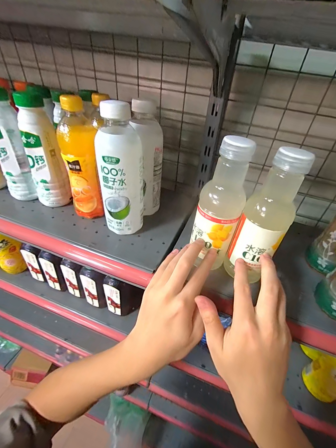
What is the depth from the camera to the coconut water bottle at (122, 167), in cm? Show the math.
Opposite edges: (112, 99), (124, 234)
True size across the view ≈ 22.1 cm
Size in the image = √((124 − 112)² + (234 − 99)²) = 136 px
Focal length ≈ 200 px
Depth = focal length × true size / size in the image = 200 × 22.1 / 136 = 32.5 cm
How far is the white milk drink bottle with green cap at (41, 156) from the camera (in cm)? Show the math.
Opposite edges: (26, 90), (59, 206)
True size across the view ≈ 22.7 cm
Size in the image = √((59 − 26)² + (206 − 90)²) = 121 px
Depth = focal length × true size / size in the image = 200 × 22.7 / 121 = 37.5 cm
